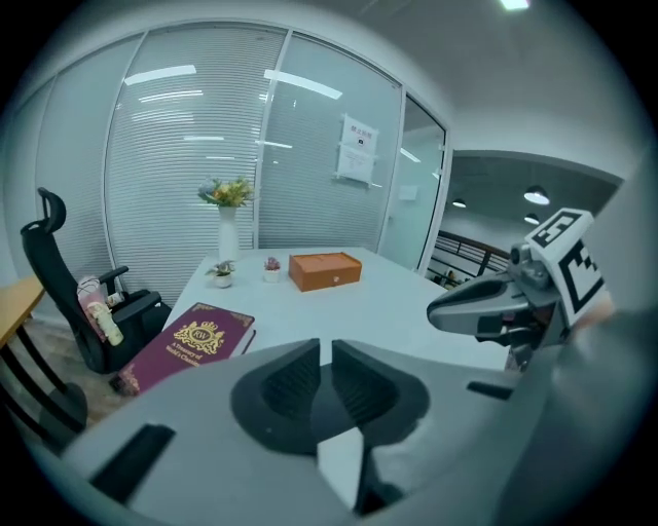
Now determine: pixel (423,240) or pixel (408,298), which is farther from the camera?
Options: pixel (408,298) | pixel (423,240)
pixel (423,240)
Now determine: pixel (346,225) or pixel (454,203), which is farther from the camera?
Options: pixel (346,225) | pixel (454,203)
pixel (454,203)
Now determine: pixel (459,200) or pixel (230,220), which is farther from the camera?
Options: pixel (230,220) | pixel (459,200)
pixel (459,200)
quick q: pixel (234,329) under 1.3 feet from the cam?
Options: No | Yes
Yes
